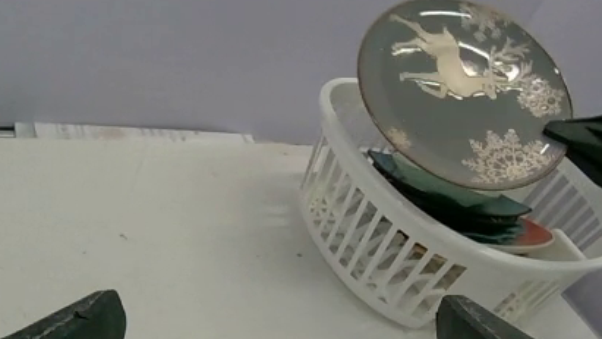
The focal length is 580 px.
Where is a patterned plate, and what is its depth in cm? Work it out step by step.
Location: (463, 90)
Edge pixels: (371, 30), (559, 156)
Span in pixels = √((559 − 371)² + (156 − 30)²) = 226 px
Real span ≈ 21.2 cm
Distance from the camera = focal length × real span / span in pixels = 580 × 21.2 / 226 = 54.4 cm
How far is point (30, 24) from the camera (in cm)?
62.7
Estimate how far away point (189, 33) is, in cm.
71.4
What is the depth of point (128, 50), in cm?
69.8
